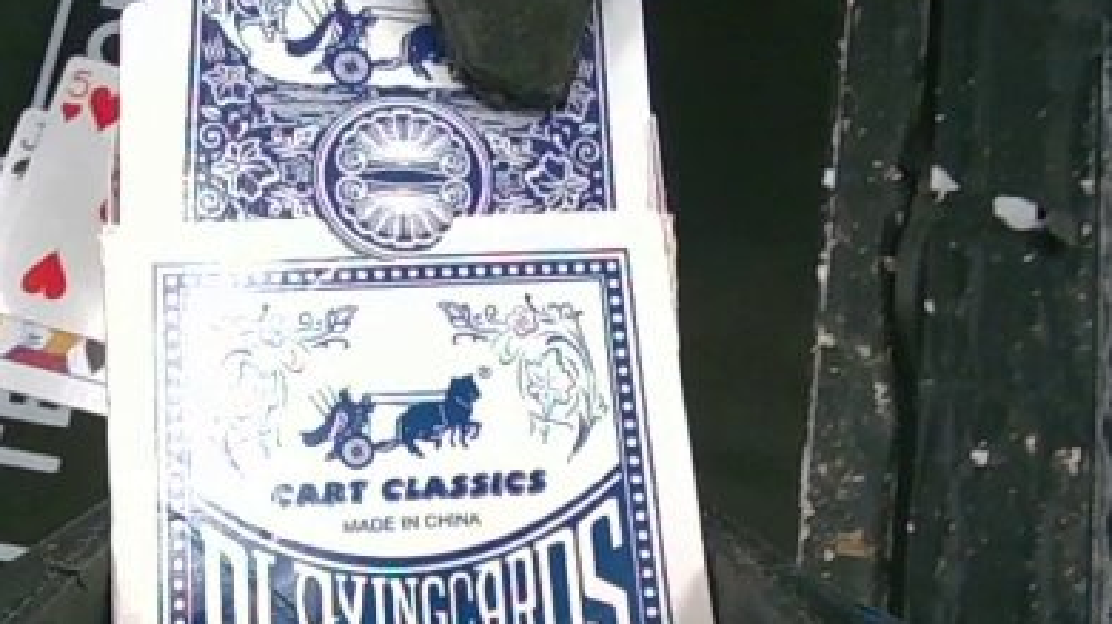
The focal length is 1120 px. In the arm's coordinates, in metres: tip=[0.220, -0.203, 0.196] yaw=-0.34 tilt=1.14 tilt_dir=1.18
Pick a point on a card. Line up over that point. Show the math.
Card: pixel (297, 92)
Spot straight below the gripper: (418, 524)
Gap right in the picture ≈ -0.018 m
Gap up in the picture ≈ 0.049 m
Picture right, in the arm's axes = (cos(yaw), sin(yaw)) = (cos(-0.34), sin(-0.34)) = (0.943, -0.333)
Picture up, in the arm's axes = (-sin(yaw), cos(yaw)) = (0.333, 0.943)
Move = gap right · picture right + gap up · picture up = -0.018 · (0.943, -0.333) + 0.049 · (0.333, 0.943) = (-0.001, 0.052) m
Target = tip + move = (0.220, -0.203) + (-0.001, 0.052) = (0.219, -0.151) m
Distance to move = √((-0.001)² + 0.052²) = 0.052 m
Lined up before moving (within 0.02 m)? 0.052 ≥ 0.02, so no
